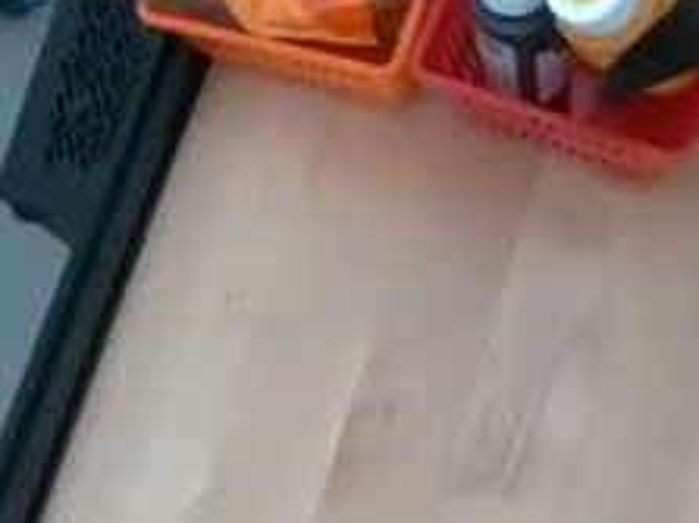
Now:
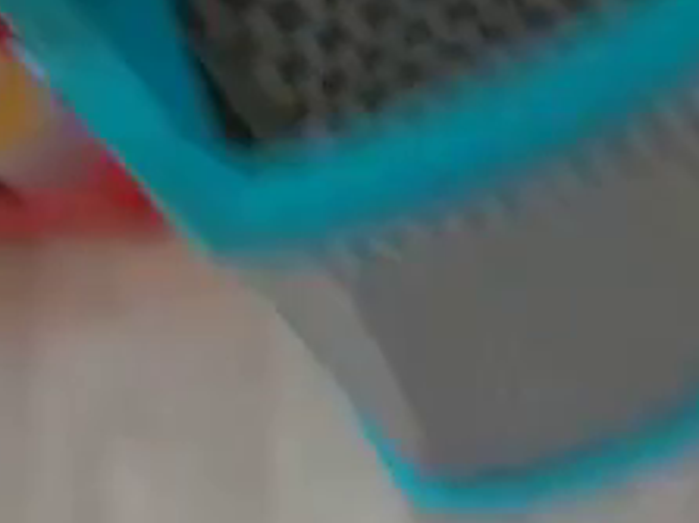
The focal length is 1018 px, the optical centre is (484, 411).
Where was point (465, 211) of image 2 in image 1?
out of view
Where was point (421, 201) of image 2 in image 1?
out of view
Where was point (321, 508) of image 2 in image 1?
out of view
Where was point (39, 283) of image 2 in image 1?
[526, 189]
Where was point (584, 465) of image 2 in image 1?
out of view
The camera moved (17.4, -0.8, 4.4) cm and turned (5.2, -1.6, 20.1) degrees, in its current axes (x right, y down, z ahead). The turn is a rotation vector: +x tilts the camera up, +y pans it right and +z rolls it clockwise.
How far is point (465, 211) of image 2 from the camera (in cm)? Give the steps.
In image 1: out of view, so can't triangulate
Depth by eye ~ 16.9 cm
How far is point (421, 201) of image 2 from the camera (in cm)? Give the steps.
In image 1: out of view, so can't triangulate
Depth by eye ~ 15.8 cm
